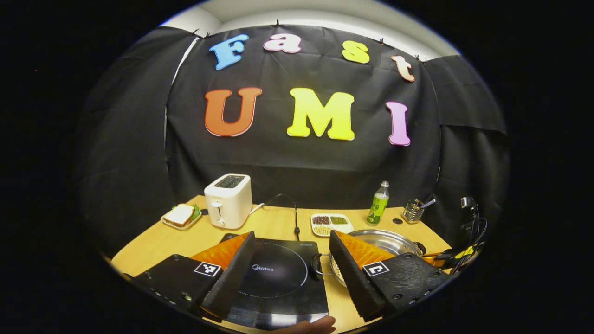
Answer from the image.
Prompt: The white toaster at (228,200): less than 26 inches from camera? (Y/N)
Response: Y

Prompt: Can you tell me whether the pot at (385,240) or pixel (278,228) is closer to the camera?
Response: pot at (385,240)

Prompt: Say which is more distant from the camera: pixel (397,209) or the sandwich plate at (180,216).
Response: pixel (397,209)

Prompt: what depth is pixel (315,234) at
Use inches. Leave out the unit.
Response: 17.1

